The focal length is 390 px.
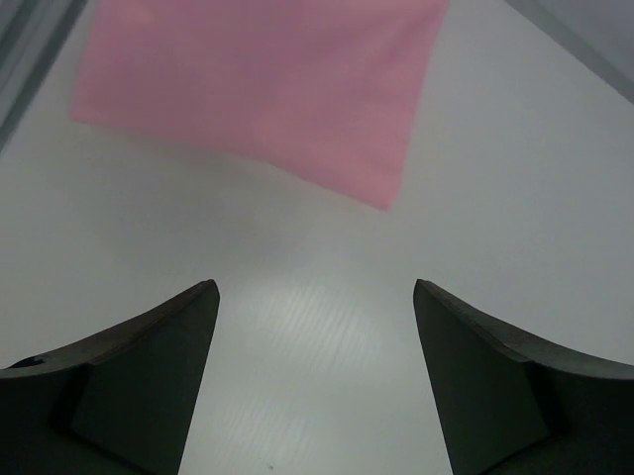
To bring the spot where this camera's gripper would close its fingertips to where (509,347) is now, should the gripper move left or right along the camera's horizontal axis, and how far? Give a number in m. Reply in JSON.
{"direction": "right", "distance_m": 0.043}

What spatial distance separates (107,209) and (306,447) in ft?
0.771

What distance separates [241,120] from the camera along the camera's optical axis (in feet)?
0.834

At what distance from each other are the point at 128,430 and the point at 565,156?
408mm

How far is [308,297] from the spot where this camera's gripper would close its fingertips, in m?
0.156

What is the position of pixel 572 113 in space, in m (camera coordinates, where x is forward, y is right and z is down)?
(0.362, 0.238, -0.123)

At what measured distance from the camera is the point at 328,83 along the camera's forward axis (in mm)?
284

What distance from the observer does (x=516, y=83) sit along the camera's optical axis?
34.5 centimetres

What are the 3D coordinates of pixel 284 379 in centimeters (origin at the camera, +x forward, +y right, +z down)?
(30.2, -2.7, 10.6)

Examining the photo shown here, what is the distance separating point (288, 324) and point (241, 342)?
0.126 feet

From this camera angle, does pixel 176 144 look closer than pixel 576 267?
Yes

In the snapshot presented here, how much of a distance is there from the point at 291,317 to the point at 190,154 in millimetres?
142

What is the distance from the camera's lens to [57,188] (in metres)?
0.258

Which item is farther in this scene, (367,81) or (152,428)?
(367,81)

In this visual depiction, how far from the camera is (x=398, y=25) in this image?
30.9cm

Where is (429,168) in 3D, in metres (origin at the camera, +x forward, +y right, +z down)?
(0.325, 0.092, -0.063)

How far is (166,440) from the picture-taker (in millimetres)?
101

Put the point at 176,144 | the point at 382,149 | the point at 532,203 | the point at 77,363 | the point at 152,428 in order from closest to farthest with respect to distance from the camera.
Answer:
the point at 77,363 < the point at 152,428 < the point at 176,144 < the point at 382,149 < the point at 532,203

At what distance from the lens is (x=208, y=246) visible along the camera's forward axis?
0.283m

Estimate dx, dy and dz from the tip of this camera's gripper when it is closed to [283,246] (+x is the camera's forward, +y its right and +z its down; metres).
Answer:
(0.147, -0.025, -0.015)

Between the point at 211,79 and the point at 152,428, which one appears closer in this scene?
the point at 152,428

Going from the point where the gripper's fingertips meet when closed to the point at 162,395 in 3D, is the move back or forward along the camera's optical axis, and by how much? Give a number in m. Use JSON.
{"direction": "back", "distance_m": 0.051}

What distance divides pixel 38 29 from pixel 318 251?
241 mm

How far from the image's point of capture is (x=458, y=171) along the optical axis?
0.332 meters

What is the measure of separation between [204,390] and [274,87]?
224mm

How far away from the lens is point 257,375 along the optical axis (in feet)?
0.972

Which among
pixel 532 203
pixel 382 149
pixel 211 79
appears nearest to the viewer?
pixel 211 79
